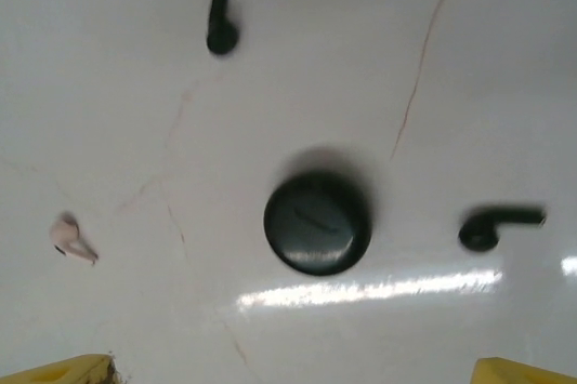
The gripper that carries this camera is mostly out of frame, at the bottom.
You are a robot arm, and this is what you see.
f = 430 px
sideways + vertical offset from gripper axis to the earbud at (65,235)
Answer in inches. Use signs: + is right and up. [-5.5, -2.0]
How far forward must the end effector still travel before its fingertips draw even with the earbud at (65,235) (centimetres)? 15.7
